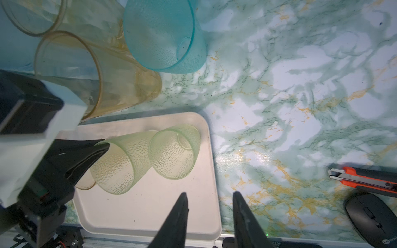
Do the fingers need to come up or go down in the wrist cam's view to aim at the black mouse near (374, 218)?
=> Down.
In the approach direction, what's the distance between the fingertips and the black mouse near (374, 218) in millimetres?
=> 66mm.
How far ahead, along the approach direction, is the orange box cutter near (365, 179) from the gripper fingers in millimetres?
=> 98mm.
Relative to the gripper, is the orange box cutter near (365, 179) on the left? Return a boolean.
=> False
With respect to the gripper, is the black mouse near (374, 218) located on the left or on the right?
=> Right.
